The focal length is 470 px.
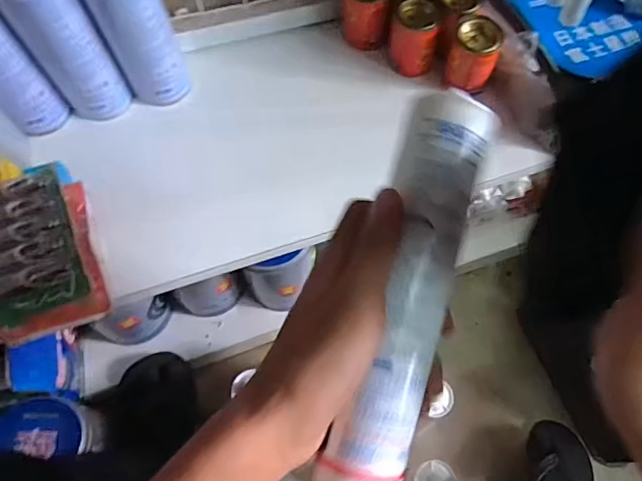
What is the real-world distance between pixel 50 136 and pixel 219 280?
0.899 ft

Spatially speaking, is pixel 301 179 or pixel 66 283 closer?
pixel 66 283

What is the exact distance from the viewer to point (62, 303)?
0.434m

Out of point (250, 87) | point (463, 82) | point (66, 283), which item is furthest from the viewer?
point (250, 87)

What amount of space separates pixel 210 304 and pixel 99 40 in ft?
1.268

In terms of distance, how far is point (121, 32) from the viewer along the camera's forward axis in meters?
0.501

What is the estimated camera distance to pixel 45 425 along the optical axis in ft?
2.042

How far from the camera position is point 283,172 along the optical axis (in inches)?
28.55

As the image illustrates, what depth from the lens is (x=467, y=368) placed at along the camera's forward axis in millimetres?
706

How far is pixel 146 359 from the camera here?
0.730m

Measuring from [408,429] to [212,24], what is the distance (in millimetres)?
533

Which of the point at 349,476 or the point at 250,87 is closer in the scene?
the point at 349,476

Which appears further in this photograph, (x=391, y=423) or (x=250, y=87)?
(x=250, y=87)

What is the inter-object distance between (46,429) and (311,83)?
576 mm

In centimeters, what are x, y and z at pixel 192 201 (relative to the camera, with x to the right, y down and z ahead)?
(-17.0, -5.0, 67.5)

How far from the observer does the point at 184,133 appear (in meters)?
0.651

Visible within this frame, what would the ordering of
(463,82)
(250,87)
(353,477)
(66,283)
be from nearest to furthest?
(353,477), (66,283), (463,82), (250,87)

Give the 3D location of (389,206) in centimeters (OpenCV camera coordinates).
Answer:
(3.5, -1.7, 23.7)

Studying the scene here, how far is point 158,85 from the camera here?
1.795 ft

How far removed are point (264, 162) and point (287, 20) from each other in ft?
0.616

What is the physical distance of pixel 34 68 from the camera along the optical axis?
0.511 meters

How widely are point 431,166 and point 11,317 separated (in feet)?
1.286

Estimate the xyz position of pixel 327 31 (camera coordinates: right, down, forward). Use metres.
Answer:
(0.013, -0.275, 0.661)
